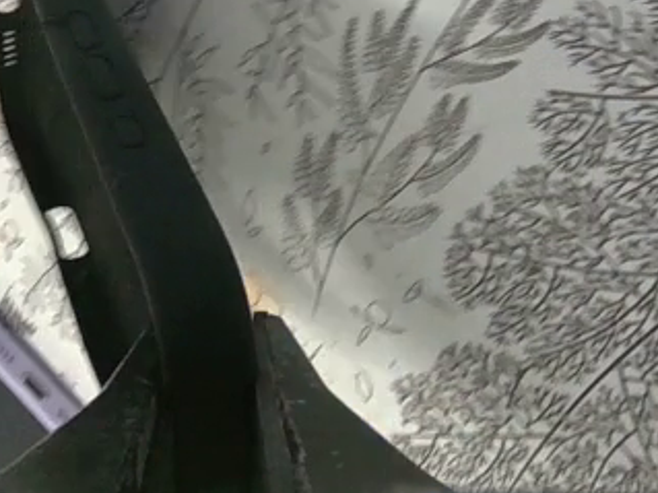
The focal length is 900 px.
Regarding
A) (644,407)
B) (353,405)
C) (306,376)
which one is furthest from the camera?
(353,405)

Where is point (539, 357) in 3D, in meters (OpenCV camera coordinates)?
(0.042, 0.023, 0.189)

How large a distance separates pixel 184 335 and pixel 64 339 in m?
0.162

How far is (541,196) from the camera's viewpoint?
178 mm

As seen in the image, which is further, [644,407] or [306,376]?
[644,407]

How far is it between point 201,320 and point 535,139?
87 mm

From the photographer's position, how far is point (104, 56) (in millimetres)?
135

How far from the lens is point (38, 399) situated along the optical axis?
0.857 ft

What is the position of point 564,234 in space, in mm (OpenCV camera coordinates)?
(44, -2, 178)

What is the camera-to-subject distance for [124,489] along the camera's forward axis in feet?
0.253

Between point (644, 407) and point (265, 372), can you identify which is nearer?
point (265, 372)

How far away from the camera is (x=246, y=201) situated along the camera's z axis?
0.213m

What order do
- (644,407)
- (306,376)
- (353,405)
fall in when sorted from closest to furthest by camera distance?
(306,376) < (644,407) < (353,405)

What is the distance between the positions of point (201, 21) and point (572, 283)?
3.91 inches

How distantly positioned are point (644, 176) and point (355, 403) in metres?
0.086

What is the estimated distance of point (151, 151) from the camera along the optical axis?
0.407 feet

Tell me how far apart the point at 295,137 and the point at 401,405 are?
0.066 metres

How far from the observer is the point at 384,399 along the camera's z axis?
21.2 centimetres

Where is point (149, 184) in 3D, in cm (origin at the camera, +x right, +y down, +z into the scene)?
(-2.5, -0.8, 12.1)

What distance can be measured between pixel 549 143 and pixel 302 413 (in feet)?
0.311

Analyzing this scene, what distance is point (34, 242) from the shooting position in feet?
0.842

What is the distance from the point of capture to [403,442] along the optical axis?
21.3cm

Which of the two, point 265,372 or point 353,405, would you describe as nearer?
point 265,372
